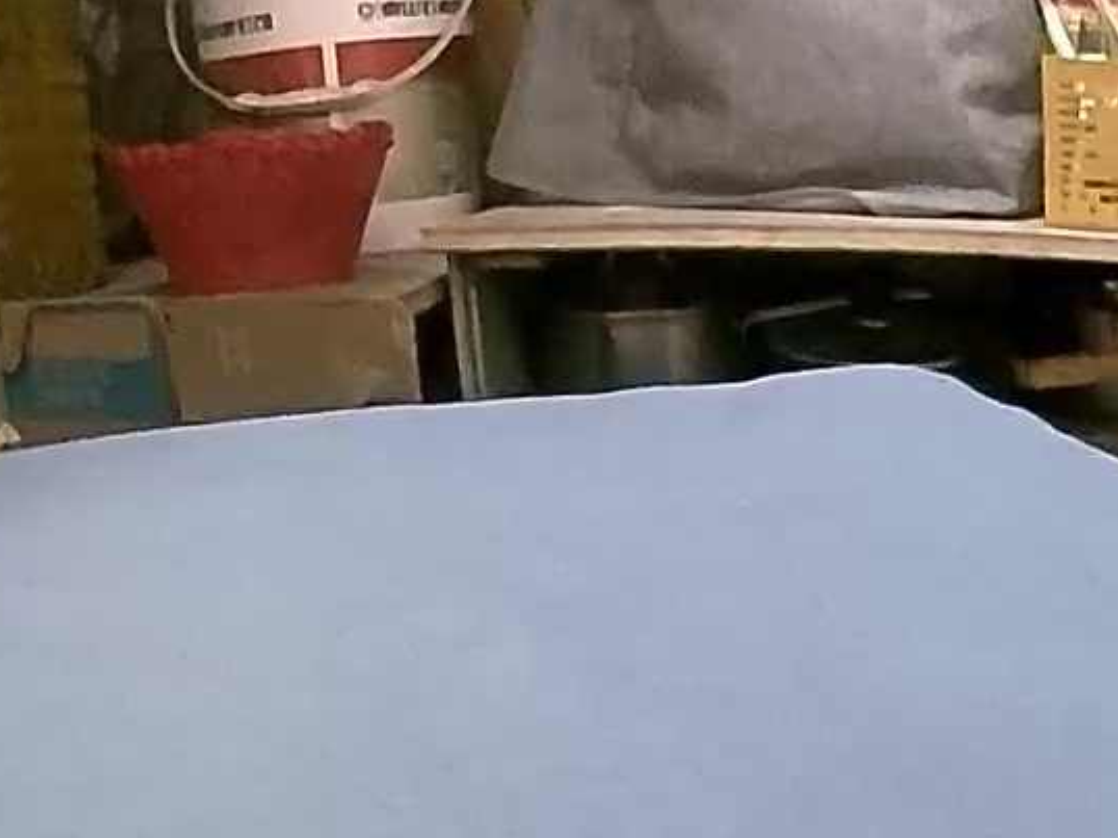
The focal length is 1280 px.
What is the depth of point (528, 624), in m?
0.400
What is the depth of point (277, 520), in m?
0.514
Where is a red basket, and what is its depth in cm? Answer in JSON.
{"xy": [248, 208], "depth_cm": 94.6}
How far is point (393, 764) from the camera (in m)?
0.325
